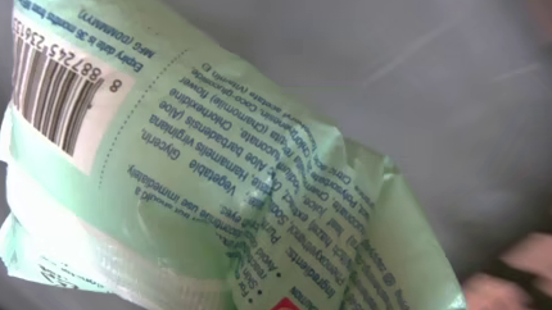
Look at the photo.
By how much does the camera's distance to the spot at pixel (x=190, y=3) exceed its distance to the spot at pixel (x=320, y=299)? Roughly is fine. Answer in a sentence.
Relative to the camera, the spot at pixel (x=190, y=3) is deeper than the spot at pixel (x=320, y=299) by 12 cm.
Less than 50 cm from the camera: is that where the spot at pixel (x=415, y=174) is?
Yes.
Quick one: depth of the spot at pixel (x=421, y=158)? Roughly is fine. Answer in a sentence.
The distance between the camera and the spot at pixel (x=421, y=158) comes out to 19 cm.
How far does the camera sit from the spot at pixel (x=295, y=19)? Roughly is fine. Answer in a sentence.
Seen from the camera, the spot at pixel (x=295, y=19) lies at a depth of 18 cm.
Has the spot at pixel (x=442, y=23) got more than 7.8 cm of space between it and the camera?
Yes.
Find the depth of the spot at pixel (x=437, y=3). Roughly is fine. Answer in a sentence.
The spot at pixel (x=437, y=3) has a depth from the camera of 18 cm.
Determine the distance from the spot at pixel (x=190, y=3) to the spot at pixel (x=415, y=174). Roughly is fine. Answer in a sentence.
The spot at pixel (x=415, y=174) lies at a distance from the spot at pixel (x=190, y=3) of about 13 cm.
